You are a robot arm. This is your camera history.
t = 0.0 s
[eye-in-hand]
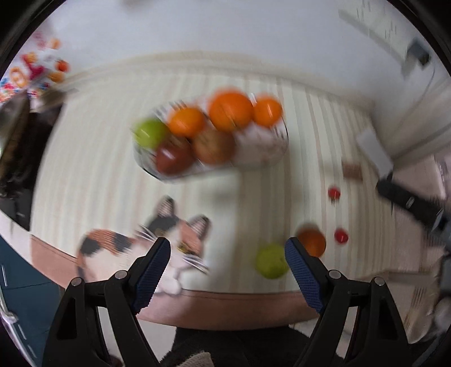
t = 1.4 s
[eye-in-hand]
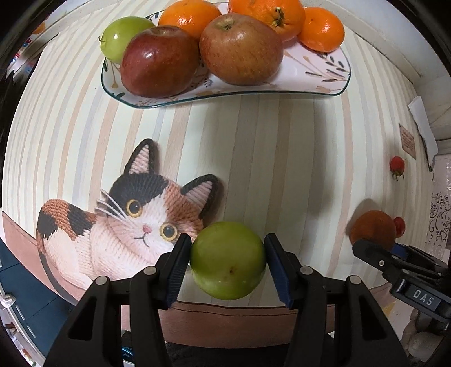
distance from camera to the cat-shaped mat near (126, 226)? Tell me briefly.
It's 5.5 inches away.

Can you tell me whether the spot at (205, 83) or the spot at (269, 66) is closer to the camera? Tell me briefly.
The spot at (269, 66), by the look of it.

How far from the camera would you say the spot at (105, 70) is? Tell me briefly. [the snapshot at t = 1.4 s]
4.3 inches.

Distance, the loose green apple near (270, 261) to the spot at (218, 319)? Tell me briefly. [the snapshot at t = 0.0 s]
Somewhere around 5.6 inches.

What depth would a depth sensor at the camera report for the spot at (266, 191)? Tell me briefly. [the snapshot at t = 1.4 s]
Roughly 5.8 inches from the viewpoint.

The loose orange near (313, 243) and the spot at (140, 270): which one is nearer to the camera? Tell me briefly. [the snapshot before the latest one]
the spot at (140, 270)

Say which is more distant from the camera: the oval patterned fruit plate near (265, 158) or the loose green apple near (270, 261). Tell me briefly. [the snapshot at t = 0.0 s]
The oval patterned fruit plate is the more distant one.

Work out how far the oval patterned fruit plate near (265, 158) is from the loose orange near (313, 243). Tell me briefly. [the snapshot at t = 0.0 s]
Straight line: 6.4 inches.

